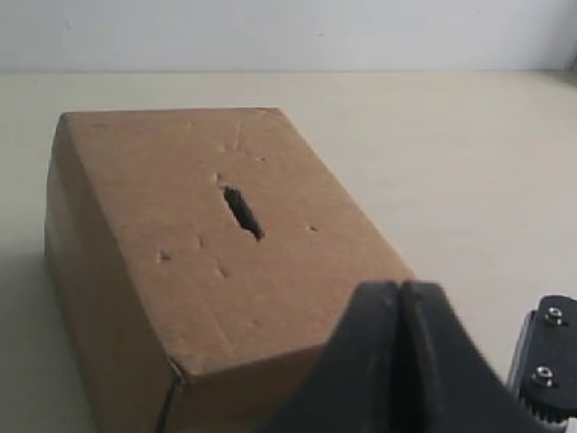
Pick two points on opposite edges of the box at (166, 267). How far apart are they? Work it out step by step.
Real span ~ 16.2 cm
Opposite edges: (74, 343), (311, 150)
Span in the image = sqrt((311 - 74)**2 + (343 - 150)**2) = 306 px
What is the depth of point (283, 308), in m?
0.327
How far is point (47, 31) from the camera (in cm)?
62.6
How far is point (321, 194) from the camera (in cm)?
41.3
